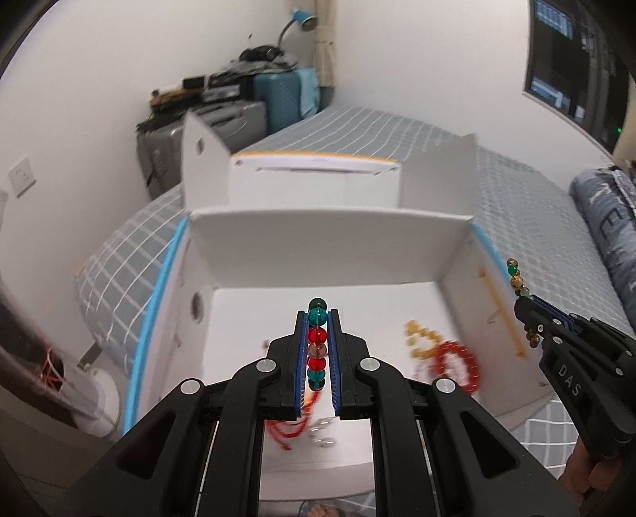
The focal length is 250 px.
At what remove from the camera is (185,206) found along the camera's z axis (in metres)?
0.22

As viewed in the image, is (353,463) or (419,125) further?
(419,125)

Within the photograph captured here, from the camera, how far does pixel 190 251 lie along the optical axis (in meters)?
0.23

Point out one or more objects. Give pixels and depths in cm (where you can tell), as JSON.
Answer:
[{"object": "red bead bracelet", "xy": [457, 366]}, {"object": "coloured glass-bead bracelet", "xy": [317, 346]}, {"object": "open white cardboard box", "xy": [330, 255], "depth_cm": 28.2}]

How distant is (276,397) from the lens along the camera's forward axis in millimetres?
62

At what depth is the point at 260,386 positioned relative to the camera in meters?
0.06

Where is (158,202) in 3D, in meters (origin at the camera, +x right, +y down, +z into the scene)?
(-0.342, -0.128, 0.441)

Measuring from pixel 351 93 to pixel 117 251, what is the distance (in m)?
1.26

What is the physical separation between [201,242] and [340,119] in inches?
37.90

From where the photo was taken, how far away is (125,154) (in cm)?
58.1

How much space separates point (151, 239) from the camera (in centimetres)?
35.5

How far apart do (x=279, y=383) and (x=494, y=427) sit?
0.213ft

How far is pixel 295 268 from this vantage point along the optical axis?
0.957 ft

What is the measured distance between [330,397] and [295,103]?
109.3 cm

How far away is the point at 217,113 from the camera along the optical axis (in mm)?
650

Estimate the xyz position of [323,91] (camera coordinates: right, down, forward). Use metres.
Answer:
(0.040, -0.938, 1.120)

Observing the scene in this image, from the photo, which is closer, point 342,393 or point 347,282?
point 342,393

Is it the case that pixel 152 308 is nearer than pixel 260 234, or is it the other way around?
pixel 152 308
